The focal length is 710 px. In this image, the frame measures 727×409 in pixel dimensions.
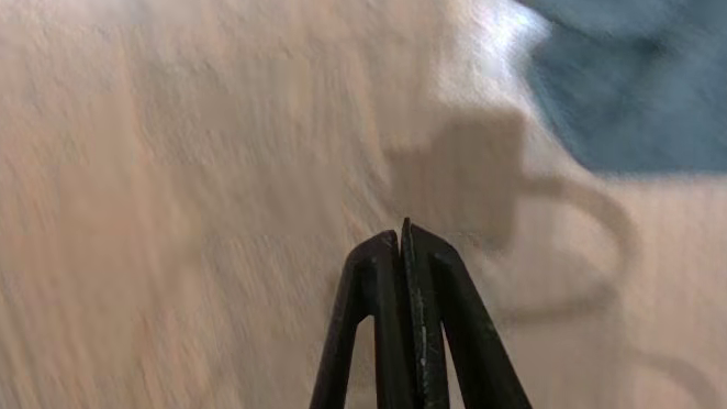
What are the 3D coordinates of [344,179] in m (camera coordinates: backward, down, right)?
(-0.281, -0.010, -0.009)

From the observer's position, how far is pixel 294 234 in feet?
0.952

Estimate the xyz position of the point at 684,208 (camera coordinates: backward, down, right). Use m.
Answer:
(-0.263, 0.001, 0.117)

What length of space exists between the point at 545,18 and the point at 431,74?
4.4 centimetres

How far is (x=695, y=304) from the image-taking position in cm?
27.2

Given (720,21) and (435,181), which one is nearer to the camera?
(720,21)

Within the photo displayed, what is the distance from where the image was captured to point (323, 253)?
291mm

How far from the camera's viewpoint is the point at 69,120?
11.55 inches

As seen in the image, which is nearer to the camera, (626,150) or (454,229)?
(626,150)

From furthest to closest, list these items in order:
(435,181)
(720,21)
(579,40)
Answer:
(435,181) > (579,40) > (720,21)

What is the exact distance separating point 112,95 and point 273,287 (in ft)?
0.335

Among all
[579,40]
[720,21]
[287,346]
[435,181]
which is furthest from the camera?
[287,346]

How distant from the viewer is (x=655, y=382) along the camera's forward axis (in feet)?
0.927

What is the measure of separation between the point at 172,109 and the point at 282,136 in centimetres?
4.6

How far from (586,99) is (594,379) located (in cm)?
11.5

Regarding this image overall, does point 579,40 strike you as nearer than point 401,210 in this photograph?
Yes

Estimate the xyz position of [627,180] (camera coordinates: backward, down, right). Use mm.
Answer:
(-264, -9, 96)

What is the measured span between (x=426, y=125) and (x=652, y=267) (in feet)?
0.335

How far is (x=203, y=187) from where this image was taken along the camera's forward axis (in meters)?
0.291

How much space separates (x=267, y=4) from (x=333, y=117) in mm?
47

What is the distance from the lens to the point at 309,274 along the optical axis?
294mm

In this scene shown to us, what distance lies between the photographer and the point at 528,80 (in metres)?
0.260

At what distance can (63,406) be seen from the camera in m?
0.334
